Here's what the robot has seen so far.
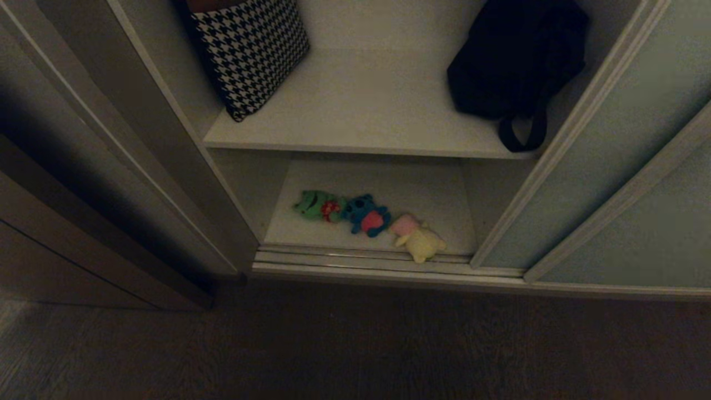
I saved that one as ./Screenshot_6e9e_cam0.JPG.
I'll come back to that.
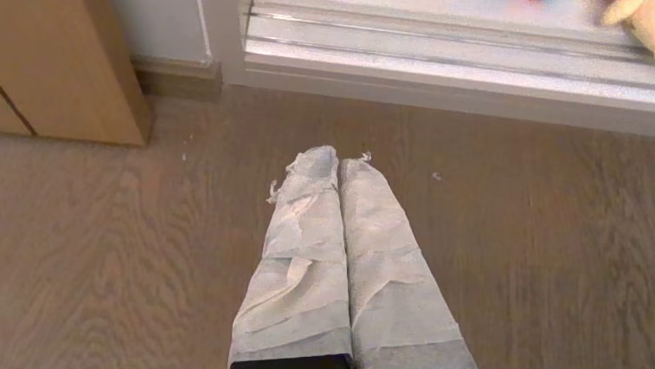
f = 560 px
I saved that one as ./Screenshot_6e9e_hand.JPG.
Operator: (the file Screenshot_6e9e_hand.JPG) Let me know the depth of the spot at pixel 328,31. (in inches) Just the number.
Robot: 33.3
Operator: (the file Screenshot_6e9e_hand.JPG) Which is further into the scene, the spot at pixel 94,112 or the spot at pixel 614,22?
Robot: spot at pixel 614,22
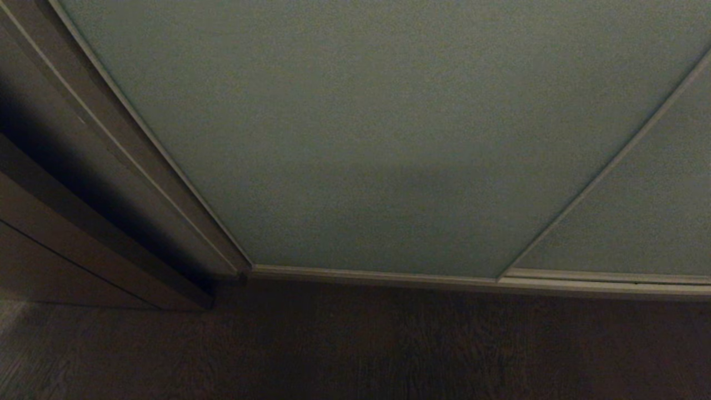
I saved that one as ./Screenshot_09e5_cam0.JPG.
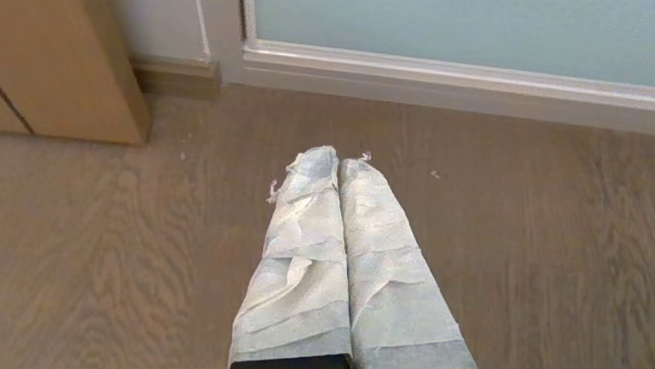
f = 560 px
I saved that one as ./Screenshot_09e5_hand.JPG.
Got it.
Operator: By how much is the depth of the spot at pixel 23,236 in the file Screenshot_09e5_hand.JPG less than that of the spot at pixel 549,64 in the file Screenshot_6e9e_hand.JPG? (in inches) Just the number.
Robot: 4.4
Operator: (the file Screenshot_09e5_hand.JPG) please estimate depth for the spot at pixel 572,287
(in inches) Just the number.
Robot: 31.1
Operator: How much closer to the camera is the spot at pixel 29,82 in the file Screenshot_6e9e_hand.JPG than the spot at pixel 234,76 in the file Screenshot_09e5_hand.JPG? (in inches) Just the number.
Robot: 8.4
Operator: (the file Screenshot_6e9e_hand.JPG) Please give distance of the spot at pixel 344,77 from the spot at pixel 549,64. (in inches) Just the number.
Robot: 11.8
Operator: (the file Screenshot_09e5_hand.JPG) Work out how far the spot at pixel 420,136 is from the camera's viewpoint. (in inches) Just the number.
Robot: 34.2
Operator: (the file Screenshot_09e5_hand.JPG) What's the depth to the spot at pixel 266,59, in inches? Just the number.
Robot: 32.7
